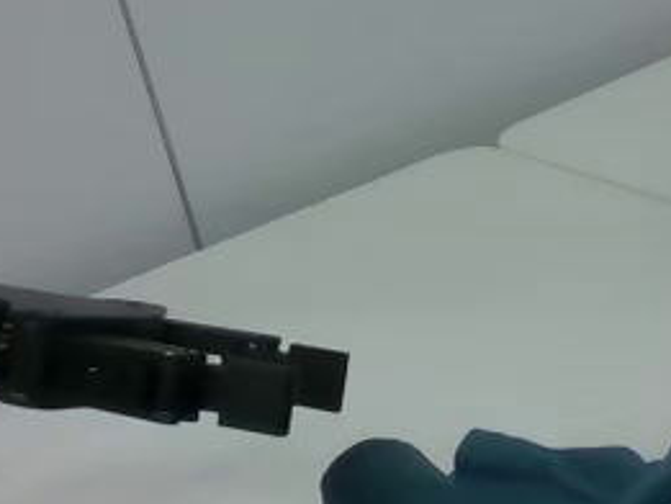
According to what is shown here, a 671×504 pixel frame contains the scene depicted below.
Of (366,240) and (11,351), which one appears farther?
(366,240)

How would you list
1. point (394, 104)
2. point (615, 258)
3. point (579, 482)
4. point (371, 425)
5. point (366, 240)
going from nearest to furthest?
point (579, 482) < point (371, 425) < point (615, 258) < point (366, 240) < point (394, 104)

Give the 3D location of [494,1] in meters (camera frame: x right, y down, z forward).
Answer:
(0.098, -0.154, 0.951)

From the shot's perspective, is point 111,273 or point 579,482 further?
point 111,273

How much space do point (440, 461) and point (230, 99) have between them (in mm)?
370

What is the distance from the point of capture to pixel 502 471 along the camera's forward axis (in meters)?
0.56

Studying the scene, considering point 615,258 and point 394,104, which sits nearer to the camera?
point 615,258

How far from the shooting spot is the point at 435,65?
3.116 ft

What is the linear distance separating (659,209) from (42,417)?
309 millimetres

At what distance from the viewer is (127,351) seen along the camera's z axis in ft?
1.52

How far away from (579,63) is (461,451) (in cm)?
47.0

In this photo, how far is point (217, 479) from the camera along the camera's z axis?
0.63 m

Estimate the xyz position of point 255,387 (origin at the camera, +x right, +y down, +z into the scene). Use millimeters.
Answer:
(-24, 40, 469)

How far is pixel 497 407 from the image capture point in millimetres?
617

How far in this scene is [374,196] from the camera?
0.89 meters

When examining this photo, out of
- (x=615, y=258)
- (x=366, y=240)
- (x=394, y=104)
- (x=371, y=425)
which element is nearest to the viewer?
(x=371, y=425)

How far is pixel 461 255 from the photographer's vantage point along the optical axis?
0.77m

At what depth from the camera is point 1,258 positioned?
0.88 metres

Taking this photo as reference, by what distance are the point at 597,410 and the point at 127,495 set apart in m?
0.19

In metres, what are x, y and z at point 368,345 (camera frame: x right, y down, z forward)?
(0.015, 0.042, 0.702)

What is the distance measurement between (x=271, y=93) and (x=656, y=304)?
1.074 ft

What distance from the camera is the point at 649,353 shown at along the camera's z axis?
2.054ft

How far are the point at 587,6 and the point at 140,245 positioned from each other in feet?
1.05
